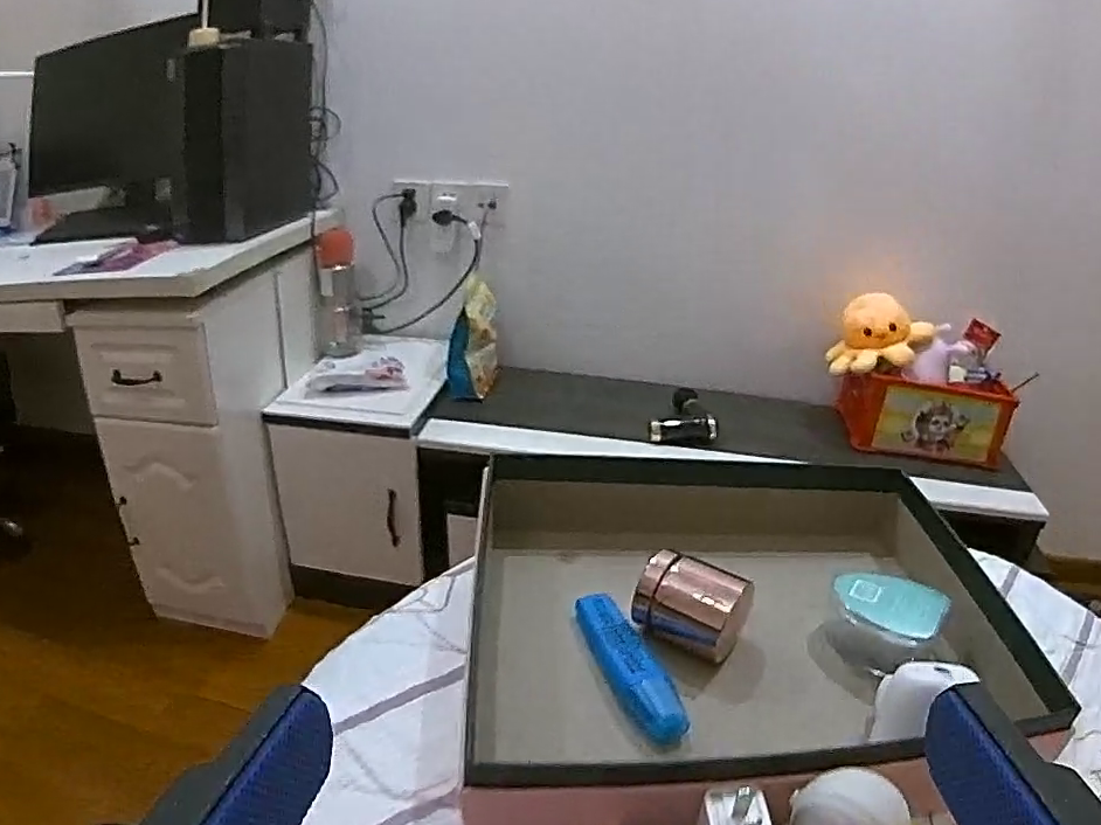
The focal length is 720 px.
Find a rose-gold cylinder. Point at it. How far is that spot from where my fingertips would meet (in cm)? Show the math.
Where the fingertips would meet: at (620, 669), depth: about 13.1 cm
Rose-gold cylinder: at (687, 601), depth: about 35.5 cm
Forward = object depth - fingertip depth = 35.5 - 13.1 = 22.4 cm
Right of the fingertips: about 3.3 cm
Down from the fingertips: about 2.5 cm
Total distance = sqrt(forward^2 + right^2 + down^2) = sqrt(22.4^2 + 3.3^2 + 2.5^2) = 22.8 cm
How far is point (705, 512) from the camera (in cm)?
46.2
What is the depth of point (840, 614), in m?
0.38
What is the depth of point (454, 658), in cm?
35.9
